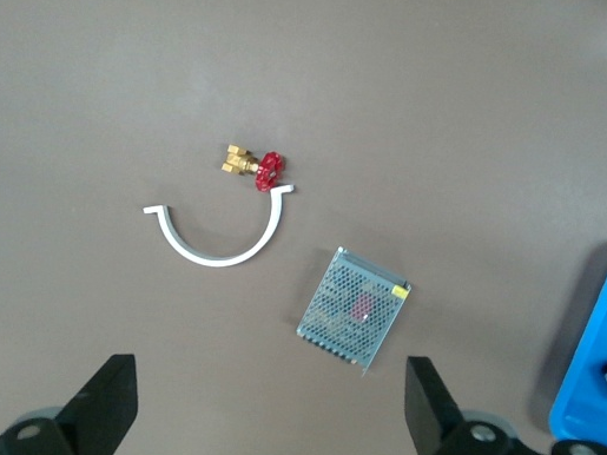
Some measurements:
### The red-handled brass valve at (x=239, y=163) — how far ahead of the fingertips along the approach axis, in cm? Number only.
42.4

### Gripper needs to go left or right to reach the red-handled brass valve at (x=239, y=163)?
left

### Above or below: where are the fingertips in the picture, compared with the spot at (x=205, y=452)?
above

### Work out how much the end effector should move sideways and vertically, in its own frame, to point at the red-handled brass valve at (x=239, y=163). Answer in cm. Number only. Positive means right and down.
[-6.6, -8.3]

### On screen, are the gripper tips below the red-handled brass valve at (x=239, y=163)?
yes

